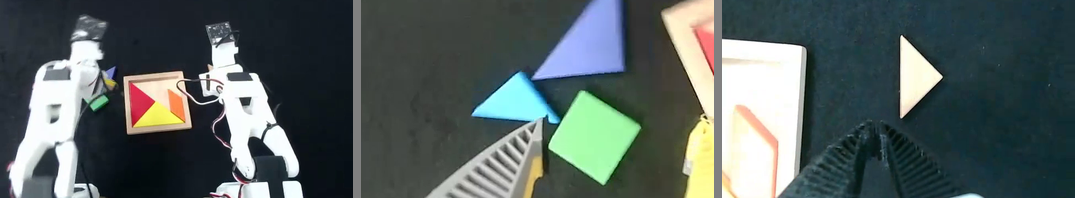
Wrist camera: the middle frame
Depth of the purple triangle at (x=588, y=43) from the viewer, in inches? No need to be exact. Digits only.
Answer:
7
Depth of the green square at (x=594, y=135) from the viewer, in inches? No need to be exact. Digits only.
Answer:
7
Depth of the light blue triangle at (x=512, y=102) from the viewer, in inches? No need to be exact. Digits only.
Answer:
7
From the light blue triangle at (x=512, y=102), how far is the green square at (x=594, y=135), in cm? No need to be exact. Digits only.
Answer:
4
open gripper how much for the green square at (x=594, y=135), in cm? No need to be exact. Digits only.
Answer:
3
